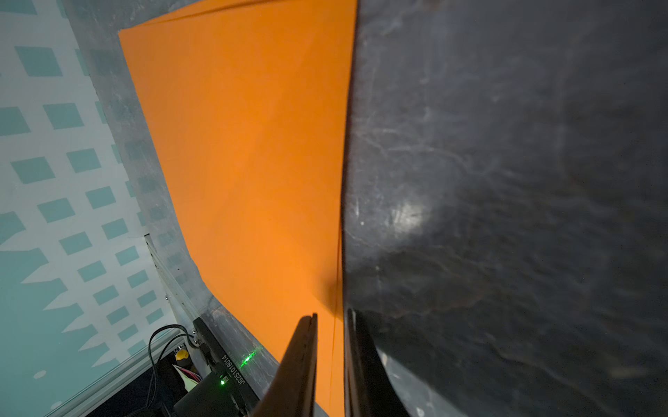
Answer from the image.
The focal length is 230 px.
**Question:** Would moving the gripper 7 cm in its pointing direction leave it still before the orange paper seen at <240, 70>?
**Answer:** No

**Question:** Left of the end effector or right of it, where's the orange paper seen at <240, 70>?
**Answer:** Should be left.

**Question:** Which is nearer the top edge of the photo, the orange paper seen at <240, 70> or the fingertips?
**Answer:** The orange paper seen at <240, 70> is nearer the top of the photo than the fingertips.

